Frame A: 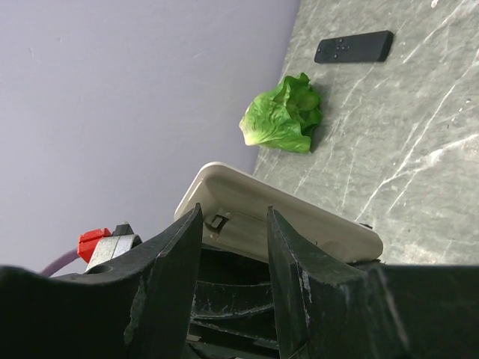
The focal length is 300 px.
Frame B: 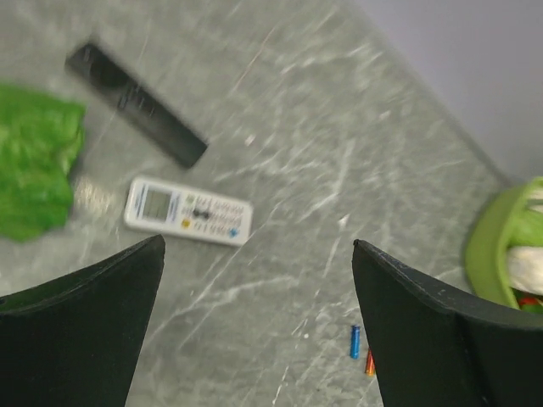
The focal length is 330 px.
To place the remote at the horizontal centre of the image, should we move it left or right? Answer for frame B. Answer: right
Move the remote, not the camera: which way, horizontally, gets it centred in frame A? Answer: left
